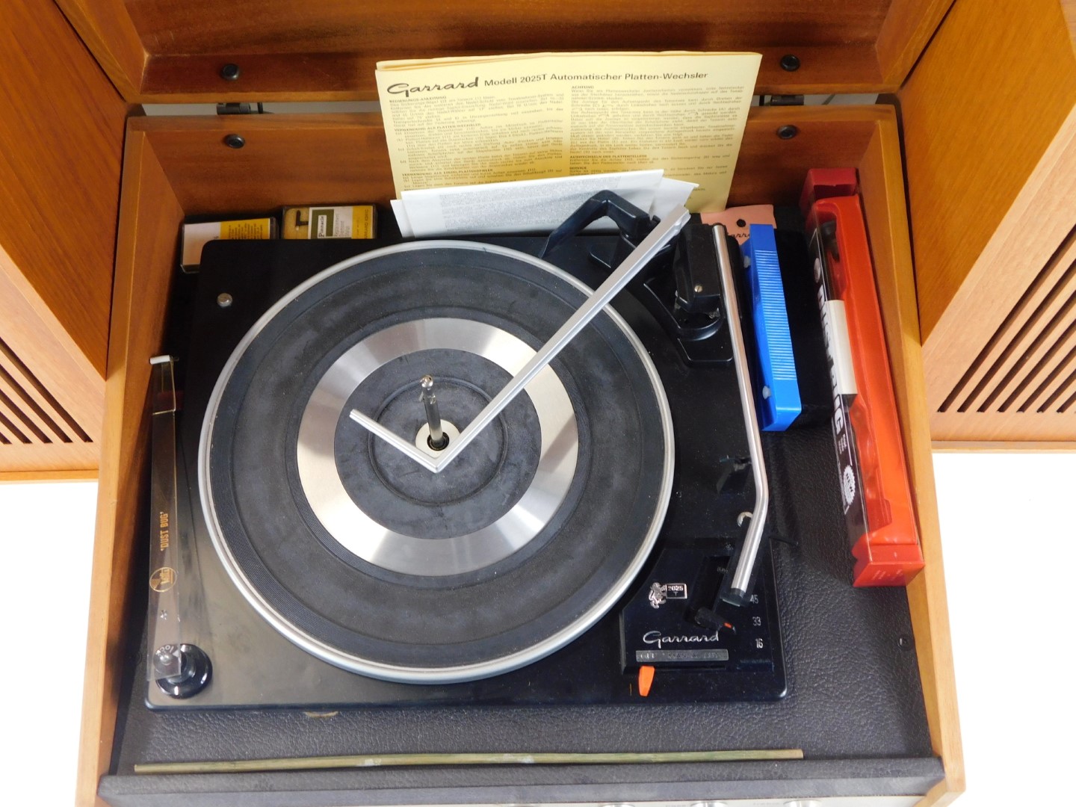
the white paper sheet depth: 0.958 m
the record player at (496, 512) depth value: 0.893 m
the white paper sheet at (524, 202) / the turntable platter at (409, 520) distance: 0.205 m
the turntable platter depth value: 0.890 m
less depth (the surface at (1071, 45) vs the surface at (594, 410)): the surface at (1071, 45)
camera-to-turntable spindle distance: 0.898 m
